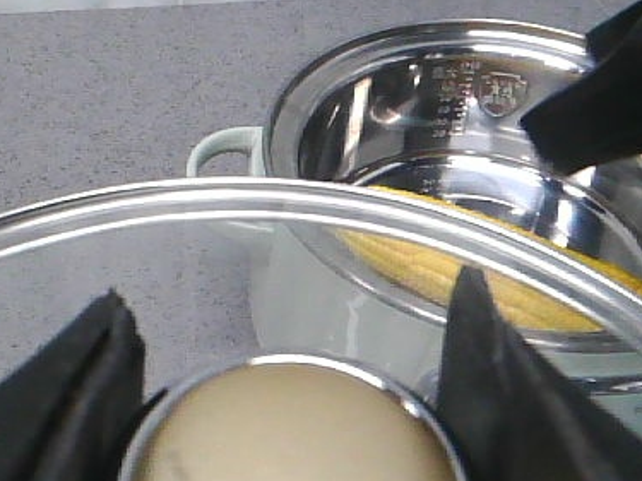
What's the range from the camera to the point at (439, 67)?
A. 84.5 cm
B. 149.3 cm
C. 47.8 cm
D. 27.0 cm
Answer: C. 47.8 cm
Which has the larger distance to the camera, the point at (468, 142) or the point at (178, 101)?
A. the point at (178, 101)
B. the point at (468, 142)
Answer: A. the point at (178, 101)
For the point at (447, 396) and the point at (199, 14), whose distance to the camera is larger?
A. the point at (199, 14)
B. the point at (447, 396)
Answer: A. the point at (199, 14)
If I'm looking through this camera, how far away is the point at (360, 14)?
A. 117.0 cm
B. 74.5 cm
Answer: B. 74.5 cm
